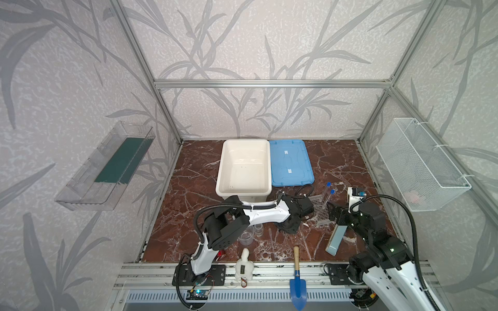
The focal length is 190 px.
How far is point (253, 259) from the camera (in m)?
0.795
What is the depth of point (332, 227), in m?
0.880
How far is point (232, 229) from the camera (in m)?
0.479
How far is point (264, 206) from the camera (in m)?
0.564
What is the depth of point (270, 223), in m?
0.892
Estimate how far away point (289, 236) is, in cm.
85.4
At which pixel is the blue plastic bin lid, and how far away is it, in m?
(295, 169), 1.080 m
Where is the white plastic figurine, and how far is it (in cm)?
(244, 267), 73.7 cm
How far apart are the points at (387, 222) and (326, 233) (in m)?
0.304
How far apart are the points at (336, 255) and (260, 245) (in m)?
0.318
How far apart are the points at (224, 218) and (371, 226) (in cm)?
42.8
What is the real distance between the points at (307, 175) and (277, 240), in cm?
39.0
